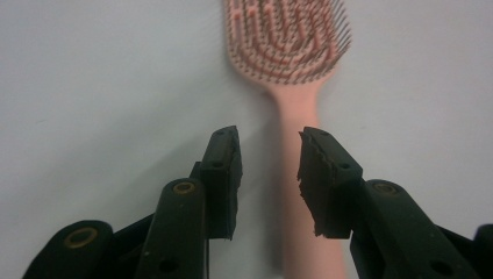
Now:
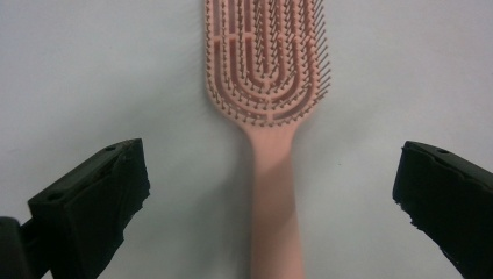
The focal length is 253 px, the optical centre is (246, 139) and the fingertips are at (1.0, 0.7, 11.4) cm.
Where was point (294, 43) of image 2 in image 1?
[311, 12]
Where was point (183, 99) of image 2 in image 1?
[206, 69]
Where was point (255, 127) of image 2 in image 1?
[279, 85]
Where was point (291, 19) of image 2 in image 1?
out of view
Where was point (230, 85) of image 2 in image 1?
[252, 51]
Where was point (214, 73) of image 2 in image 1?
[236, 43]
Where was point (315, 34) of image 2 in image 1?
[330, 5]
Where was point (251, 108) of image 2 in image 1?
[274, 69]
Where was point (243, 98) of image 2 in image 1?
[266, 61]
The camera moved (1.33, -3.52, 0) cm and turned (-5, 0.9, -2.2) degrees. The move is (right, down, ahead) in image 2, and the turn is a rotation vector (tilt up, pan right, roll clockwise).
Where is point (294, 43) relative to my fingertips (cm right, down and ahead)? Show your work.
Match in image 1: (311, 12)
Lens distortion: small
Corrected for the turn = (311, 12) rotated by (5, -0.9, 2.2) degrees = (315, -14)
Shift in y = -14 - 43 = -57 px
Pixels from centre = -14 - 139 = -153 px
Depth = (focal length × move down - pixels from centre × move ahead) / shift = (253 × (-3.52) - (-153) × 0) / (-57) = (-890.56 - 0) / (-57) = -890.56 / (-57) = 15.6 cm
Right of the camera = (x - centre x) × depth / focal length = (294 - 246) × 15.6 / 253 = 3.0 cm
Down from the camera = (y - centre y) × depth / focal length = (43 - 139) × 15.6 / 253 = -5.9 cm
Offset = (right, down, depth) - fingertips = (3.0, -5.9, 15.6) - (1.0, 0.7, 11.4) = (2.0, -6.6, 4.2) cm
Between the fingers? no
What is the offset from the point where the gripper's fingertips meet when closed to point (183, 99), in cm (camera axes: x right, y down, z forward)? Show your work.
Match in image 1: (206, 69)
Lens distortion: small
Corrected for the turn = (206, 69) rotated by (5, -0.9, 2.2) degrees = (204, 43)
Shift in y = 43 - 99 = -56 px
Pixels from centre = 43 - 139 = -96 px
Depth = (focal length × move down - pixels from centre × move ahead) / shift = (253 × (-3.52) - (-96) × 0) / (-56) = (-890.56 - 0) / (-56) = -890.56 / (-56) = 15.9 cm
Right of the camera = (x - centre x) × depth / focal length = (183 - 246) × 15.9 / 253 = -4.0 cm
Down from the camera = (y - centre y) × depth / focal length = (99 - 139) × 15.9 / 253 = -2.5 cm
Offset = (right, down, depth) - fingertips = (-4.0, -2.5, 15.9) - (1.0, 0.7, 11.4) = (-5.0, -3.2, 4.5) cm
Between the fingers? no
